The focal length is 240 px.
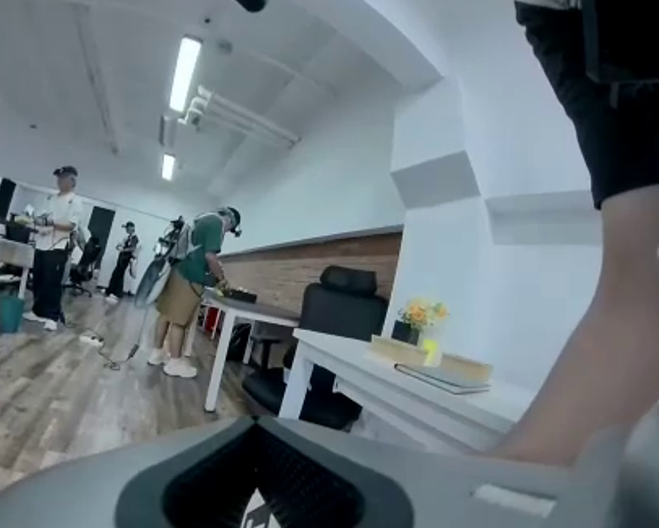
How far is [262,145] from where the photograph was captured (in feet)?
11.808

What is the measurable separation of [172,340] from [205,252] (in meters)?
0.789

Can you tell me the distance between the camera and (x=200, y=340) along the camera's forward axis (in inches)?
114.71

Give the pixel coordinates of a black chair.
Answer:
[346,307]

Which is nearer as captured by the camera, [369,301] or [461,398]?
[461,398]

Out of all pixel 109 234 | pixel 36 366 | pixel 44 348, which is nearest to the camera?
pixel 36 366

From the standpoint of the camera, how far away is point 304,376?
0.783 m

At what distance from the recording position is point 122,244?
152.38 inches

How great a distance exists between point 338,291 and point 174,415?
4.238 ft

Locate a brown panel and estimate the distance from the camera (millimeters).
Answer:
(288, 257), 2674 millimeters

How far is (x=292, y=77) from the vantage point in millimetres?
2412

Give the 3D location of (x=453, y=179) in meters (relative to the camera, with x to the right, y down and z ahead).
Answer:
(0.581, -0.391, 1.151)

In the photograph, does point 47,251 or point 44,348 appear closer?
point 44,348

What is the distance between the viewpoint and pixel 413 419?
1.624 ft

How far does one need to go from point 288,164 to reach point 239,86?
3.998ft

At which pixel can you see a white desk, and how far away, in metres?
(361, 359), 0.572 metres

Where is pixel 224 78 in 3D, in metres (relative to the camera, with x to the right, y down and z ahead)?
(-1.131, -2.382, 2.600)

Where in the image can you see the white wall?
(546,288)

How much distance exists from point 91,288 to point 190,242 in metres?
4.455

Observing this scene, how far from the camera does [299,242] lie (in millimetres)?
2395

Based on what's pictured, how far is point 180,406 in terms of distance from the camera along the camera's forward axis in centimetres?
121.2
